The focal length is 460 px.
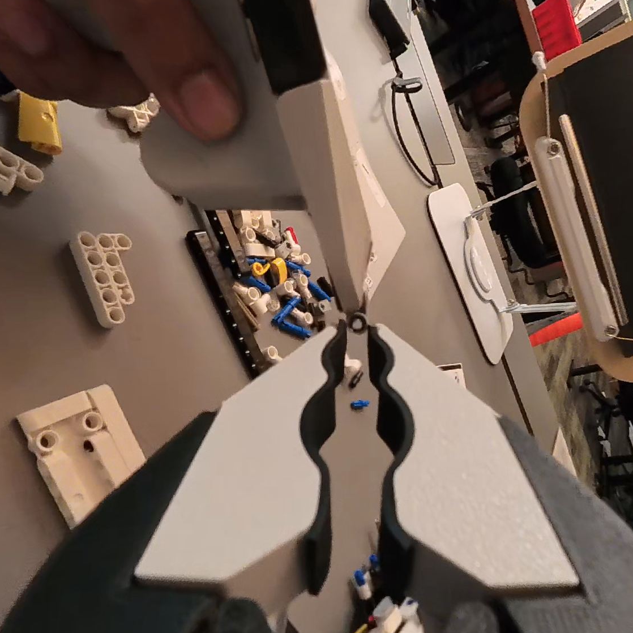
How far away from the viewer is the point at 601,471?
4192mm

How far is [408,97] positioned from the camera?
1.921 feet

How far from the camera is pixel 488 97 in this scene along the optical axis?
3619mm

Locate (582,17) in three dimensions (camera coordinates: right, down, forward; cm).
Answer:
(177.4, -193.3, 308.6)

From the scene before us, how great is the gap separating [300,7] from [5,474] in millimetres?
165

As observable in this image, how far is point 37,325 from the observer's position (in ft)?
0.599

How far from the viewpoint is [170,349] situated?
0.221m

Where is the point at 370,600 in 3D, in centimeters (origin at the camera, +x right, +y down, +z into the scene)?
(3.3, 16.8, 24.9)

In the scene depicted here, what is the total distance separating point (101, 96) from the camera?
0.529ft

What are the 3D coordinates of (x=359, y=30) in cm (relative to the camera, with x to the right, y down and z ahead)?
(5.1, -29.7, 52.0)

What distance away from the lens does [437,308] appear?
473 millimetres

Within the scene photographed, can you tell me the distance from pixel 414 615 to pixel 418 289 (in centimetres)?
29.8

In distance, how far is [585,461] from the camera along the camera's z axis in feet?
12.505

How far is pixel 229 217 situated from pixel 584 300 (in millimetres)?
373

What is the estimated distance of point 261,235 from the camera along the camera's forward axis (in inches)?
11.04
